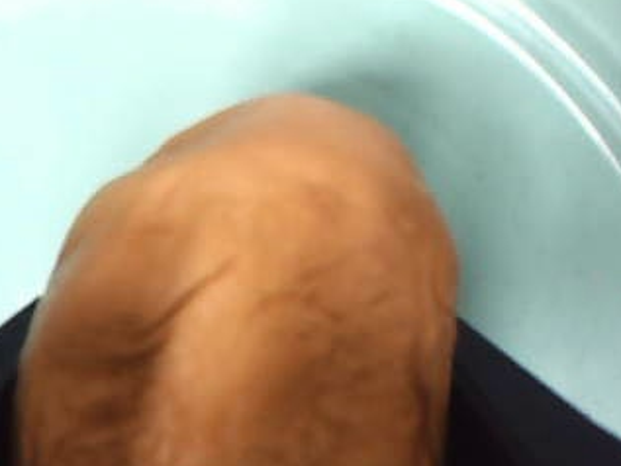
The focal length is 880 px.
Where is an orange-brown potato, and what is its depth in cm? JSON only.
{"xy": [234, 376], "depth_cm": 7.9}
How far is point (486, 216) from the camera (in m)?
0.138
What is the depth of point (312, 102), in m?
0.113
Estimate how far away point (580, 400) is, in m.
0.133
